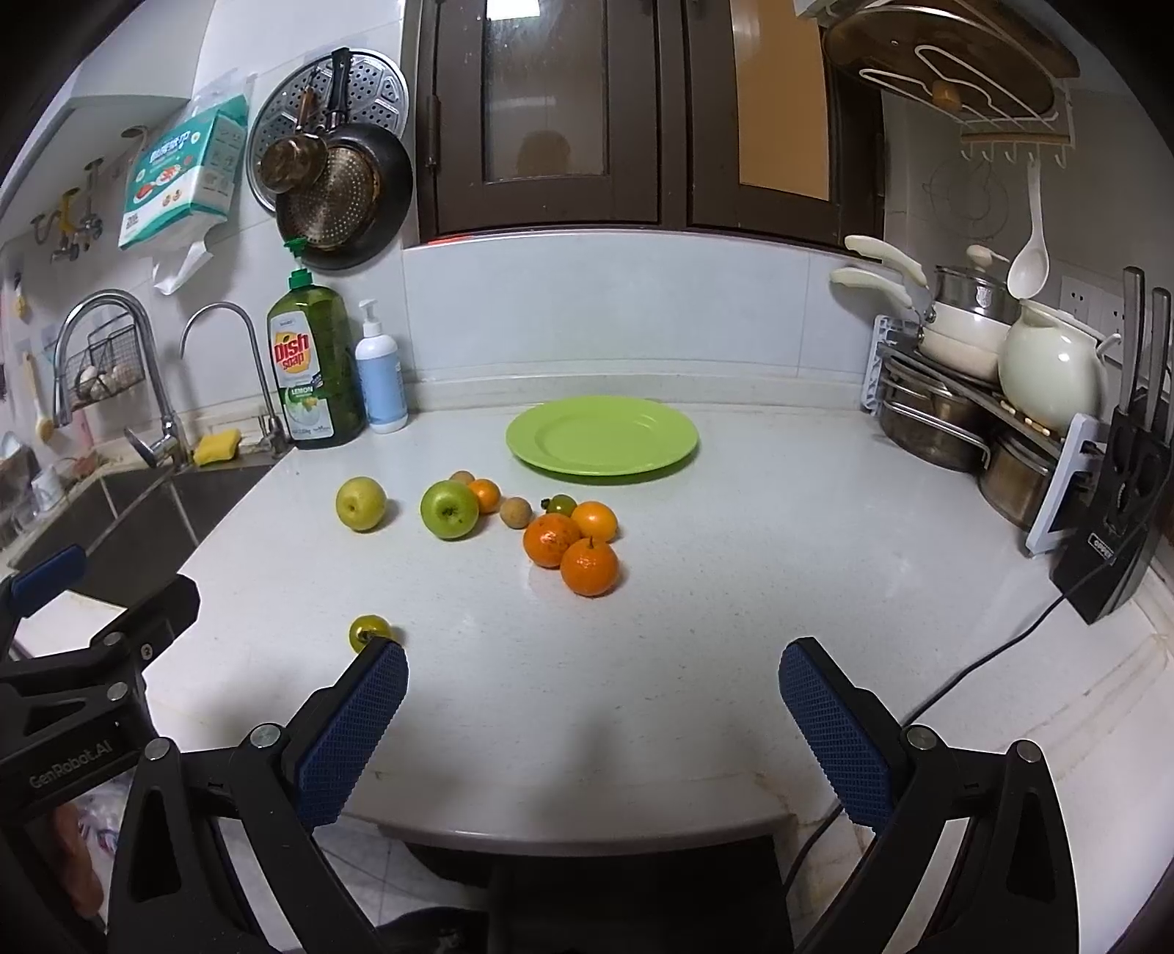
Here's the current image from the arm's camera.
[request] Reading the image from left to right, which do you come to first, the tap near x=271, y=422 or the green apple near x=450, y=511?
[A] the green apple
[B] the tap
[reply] [B]
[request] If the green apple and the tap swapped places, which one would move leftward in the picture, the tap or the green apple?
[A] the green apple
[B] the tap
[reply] [A]
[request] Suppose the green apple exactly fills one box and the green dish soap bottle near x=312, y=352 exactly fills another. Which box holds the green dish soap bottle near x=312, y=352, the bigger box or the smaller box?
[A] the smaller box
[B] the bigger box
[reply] [B]
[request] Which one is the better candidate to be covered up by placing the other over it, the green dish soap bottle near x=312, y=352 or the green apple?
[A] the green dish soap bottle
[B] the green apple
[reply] [B]
